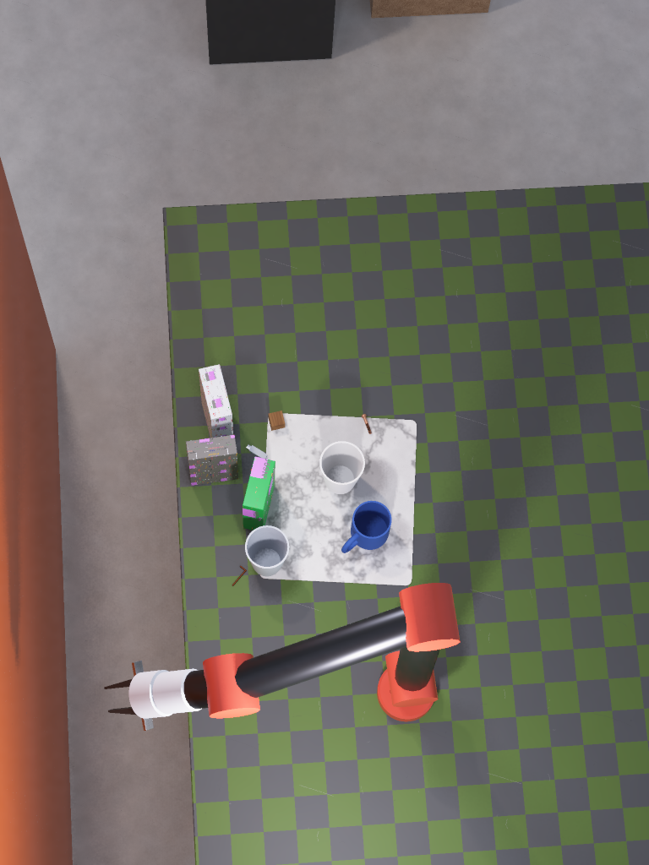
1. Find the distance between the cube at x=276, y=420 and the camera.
12.3 ft
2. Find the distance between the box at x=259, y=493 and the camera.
11.7 ft
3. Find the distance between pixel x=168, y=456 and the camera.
15.0 ft
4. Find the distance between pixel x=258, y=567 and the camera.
11.8 ft
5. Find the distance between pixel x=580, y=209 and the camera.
12.9 ft
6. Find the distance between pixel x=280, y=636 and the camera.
12.0 ft
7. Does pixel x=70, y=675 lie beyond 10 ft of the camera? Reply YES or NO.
YES
